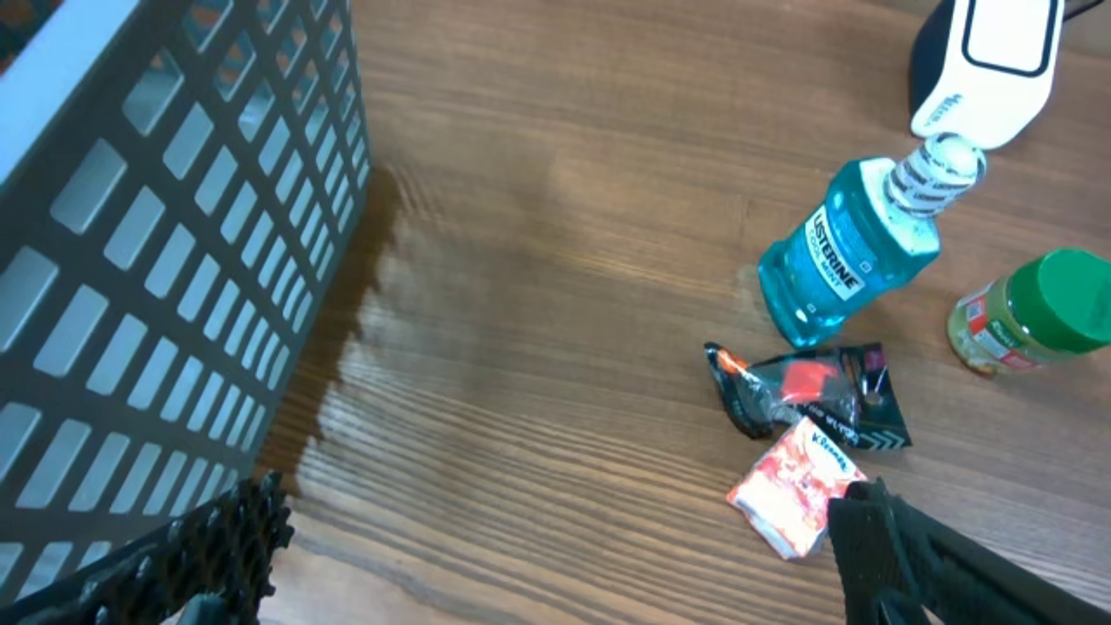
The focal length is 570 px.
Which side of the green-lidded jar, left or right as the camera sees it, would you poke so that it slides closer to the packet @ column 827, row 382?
right
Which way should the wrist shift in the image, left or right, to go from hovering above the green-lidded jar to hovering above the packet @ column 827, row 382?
left
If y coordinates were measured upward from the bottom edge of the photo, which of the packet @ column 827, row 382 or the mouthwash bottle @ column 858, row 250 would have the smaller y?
the packet
